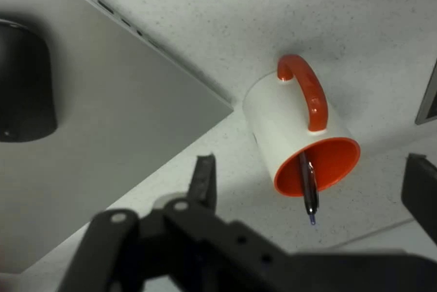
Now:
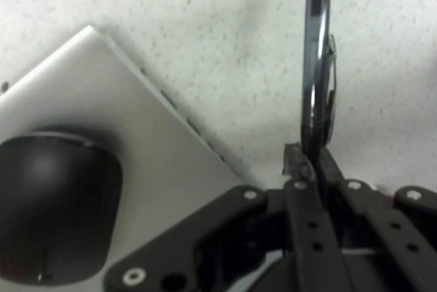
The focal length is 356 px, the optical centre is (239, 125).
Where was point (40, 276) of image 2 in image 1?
[6, 132]
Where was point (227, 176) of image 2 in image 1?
[147, 48]
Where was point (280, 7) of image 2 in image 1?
out of view
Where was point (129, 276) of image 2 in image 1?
on the gripper
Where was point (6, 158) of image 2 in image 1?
out of view
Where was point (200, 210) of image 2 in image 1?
on the gripper
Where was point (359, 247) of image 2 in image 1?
on the gripper
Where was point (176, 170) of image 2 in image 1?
[100, 46]
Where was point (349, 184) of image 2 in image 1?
on the gripper
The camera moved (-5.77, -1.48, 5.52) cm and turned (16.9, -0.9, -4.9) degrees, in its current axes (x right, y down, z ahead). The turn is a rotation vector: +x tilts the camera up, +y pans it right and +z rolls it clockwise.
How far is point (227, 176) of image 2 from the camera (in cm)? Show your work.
Same point in image 1: (147, 48)
Lens distortion: small
With the camera's turn undone = (147, 48) rotated by (-16.9, 0.9, 4.9) degrees = (157, 147)
Shift in x = 157 − 227 = -70 px
Pixels from centre = 157 − 239 = -82 px
Depth = (focal length × move right − pixels from centre × move ahead) / shift = (356 × (-5.77) − (-82) × 5.52) / (-70) = (-2054.12 − (-452.64)) / (-70) = -1601.48 / (-70) = 22.9 cm
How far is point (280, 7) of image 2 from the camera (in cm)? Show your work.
Same point in image 1: out of view, so can't triangulate
Depth by eye ≈ 19.6 cm
